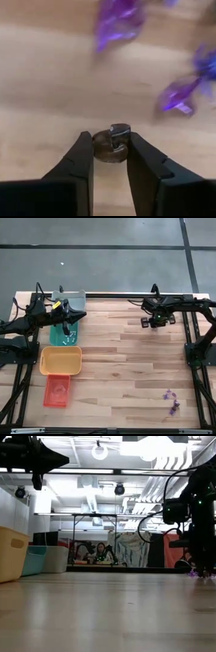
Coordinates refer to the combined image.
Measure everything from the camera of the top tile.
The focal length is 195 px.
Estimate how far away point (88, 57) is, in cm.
10.1
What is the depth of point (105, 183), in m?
0.12
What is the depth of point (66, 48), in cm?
9.9
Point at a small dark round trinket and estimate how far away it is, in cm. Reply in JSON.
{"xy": [110, 146], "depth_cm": 10.3}
